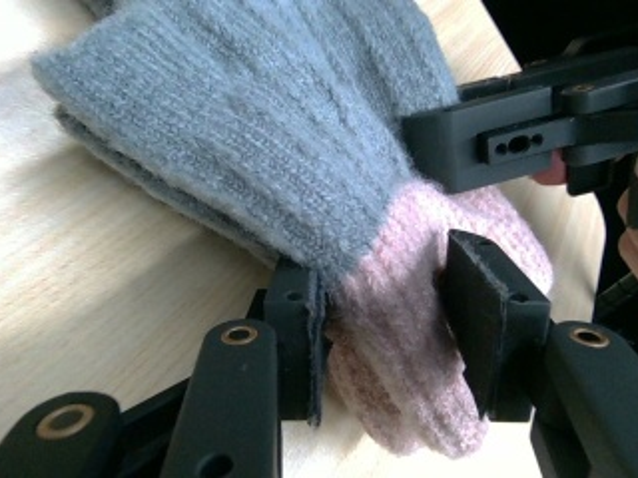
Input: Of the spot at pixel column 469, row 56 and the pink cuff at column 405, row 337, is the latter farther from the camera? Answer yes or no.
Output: No.
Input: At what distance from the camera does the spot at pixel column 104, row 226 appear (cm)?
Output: ~10 cm.
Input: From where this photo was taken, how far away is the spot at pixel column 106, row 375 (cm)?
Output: ~9 cm.
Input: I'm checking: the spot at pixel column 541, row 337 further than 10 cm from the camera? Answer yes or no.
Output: No.
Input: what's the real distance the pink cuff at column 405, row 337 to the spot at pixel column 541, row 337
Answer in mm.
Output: ~27 mm.
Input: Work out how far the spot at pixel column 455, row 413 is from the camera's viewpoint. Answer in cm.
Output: ~9 cm.
